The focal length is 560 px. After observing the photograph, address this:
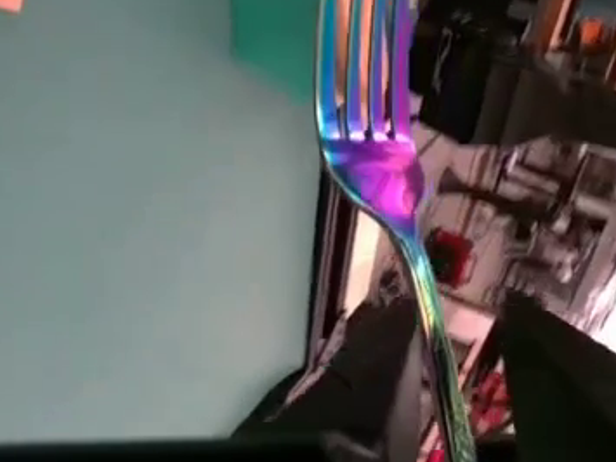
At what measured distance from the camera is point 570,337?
7.9 centimetres

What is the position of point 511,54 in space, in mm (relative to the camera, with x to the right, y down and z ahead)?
(150, -131, 400)

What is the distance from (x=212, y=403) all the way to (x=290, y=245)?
0.493 ft

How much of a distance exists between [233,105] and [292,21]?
0.071 m

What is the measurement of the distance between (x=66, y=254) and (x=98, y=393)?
0.106 m

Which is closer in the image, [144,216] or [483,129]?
[144,216]

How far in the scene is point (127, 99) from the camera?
0.966ft

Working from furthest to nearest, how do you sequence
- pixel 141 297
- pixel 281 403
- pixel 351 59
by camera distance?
1. pixel 281 403
2. pixel 141 297
3. pixel 351 59

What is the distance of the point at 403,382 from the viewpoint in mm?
71

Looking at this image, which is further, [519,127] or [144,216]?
[519,127]

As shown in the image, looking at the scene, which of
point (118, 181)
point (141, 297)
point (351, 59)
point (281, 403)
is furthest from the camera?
point (281, 403)

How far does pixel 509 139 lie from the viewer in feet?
1.337

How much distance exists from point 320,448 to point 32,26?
0.815ft

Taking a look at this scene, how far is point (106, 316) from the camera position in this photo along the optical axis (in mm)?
343

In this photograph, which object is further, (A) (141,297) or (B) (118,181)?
(A) (141,297)

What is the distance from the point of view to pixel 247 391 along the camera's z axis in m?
0.551

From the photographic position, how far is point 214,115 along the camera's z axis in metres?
0.356

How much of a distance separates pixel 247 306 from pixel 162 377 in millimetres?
95

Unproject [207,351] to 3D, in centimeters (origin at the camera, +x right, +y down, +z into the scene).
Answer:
(-7.6, 9.4, 45.7)

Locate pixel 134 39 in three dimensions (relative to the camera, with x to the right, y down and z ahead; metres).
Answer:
(-0.080, -0.091, 0.283)

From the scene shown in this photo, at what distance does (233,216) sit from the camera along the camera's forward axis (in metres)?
0.418

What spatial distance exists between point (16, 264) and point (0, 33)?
0.333ft

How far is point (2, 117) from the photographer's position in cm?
24.5
